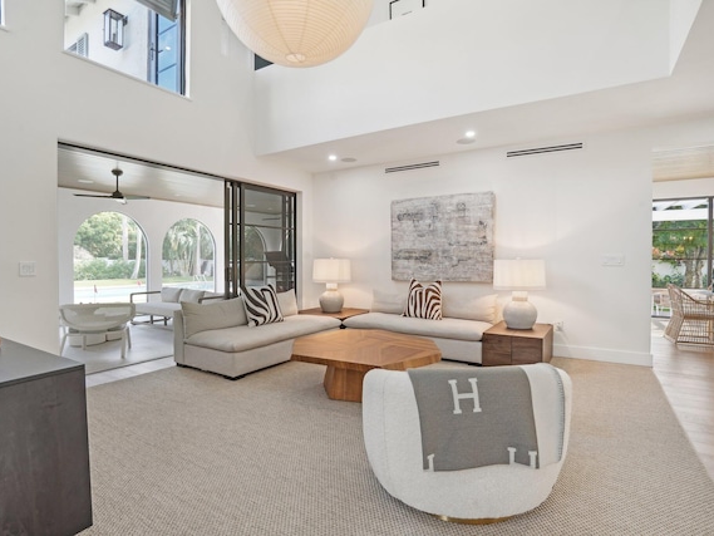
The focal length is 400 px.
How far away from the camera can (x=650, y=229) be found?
4.22 metres

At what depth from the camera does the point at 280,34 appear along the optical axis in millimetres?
1909

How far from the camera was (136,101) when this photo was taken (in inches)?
161

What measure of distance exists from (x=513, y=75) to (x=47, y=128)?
164 inches

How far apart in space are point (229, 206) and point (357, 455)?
385 cm

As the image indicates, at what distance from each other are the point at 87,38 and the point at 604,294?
5958mm

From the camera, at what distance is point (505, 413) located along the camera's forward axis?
171cm

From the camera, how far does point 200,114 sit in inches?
185

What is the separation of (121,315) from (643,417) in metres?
5.55

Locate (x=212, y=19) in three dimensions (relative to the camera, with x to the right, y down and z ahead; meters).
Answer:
(-1.76, -3.03, 4.84)

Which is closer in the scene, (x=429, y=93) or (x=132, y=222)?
(x=429, y=93)

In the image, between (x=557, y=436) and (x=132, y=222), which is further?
(x=132, y=222)

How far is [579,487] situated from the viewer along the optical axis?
2043mm

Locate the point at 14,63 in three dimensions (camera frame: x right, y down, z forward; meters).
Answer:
(-2.83, -1.69, 3.28)

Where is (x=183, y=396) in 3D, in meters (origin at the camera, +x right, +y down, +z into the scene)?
(-1.49, 1.10, 3.43)

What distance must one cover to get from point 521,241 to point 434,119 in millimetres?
1907

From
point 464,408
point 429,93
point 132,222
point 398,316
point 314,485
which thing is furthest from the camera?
point 132,222

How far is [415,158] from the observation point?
5549 mm

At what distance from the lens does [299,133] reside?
5.00m

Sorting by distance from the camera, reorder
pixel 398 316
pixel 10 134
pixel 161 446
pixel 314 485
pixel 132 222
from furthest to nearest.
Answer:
pixel 132 222 → pixel 398 316 → pixel 10 134 → pixel 161 446 → pixel 314 485

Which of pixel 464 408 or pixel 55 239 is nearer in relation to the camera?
pixel 464 408

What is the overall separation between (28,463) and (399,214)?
4.95 meters

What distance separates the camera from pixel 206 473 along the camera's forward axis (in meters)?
2.19
